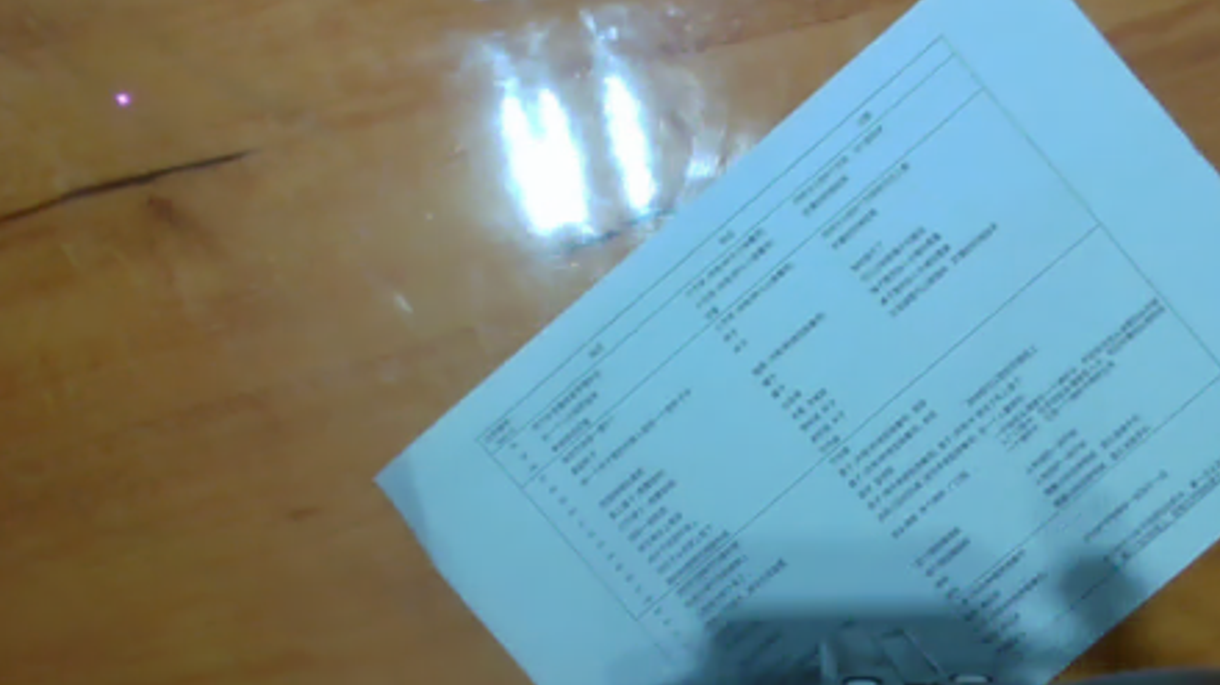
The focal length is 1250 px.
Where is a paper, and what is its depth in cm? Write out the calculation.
Pixel: (966, 361)
Opposite edges: (691, 209), (1073, 656)
Apparent size = sqrt((1073 - 691)^2 + (656 - 209)^2) = 588 px
Actual size ≈ 20.9 cm
Depth = focal length * actual size / apparent size = 1250 * 20.9 / 588 = 44.4 cm
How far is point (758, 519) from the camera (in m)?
0.446
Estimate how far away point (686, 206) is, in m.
0.442
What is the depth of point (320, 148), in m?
0.441
